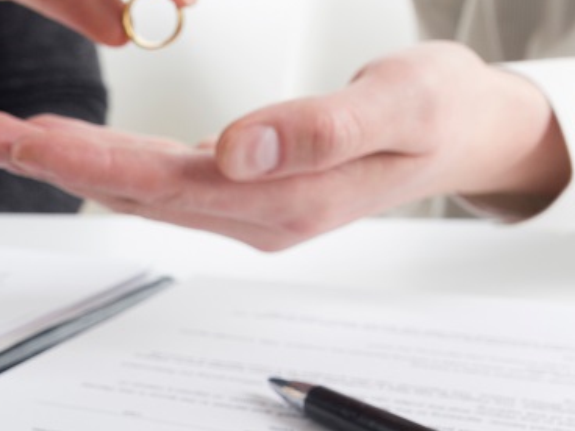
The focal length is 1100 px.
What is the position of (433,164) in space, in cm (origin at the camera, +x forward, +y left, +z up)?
(48, -6, 2)

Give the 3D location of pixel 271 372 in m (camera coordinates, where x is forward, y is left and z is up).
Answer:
(0.39, 0.01, -0.06)

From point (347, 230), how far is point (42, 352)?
0.30 metres

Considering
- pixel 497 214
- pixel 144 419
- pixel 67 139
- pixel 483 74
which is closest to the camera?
pixel 144 419

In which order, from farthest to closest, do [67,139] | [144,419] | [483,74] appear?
[483,74]
[67,139]
[144,419]

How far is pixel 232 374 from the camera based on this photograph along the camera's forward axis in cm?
39

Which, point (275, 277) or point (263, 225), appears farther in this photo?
point (275, 277)

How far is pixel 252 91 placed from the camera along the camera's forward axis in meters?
1.51

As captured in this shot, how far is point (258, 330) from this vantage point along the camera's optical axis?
0.44 m

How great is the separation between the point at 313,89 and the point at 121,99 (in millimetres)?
262

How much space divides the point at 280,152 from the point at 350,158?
0.04 m

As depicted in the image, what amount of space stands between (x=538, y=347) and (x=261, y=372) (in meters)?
0.11

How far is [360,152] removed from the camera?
0.43 m

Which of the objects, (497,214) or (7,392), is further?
(497,214)

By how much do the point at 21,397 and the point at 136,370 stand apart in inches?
1.8

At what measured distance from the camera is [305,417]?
35 cm

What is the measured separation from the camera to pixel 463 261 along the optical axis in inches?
24.6

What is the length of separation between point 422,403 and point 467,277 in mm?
233

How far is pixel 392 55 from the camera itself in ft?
1.58

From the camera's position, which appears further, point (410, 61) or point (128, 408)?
point (410, 61)

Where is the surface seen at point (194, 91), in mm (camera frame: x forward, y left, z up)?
(1482, 126, 167)

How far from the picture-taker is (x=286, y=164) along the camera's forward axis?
0.42 metres

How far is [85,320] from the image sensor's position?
457 mm
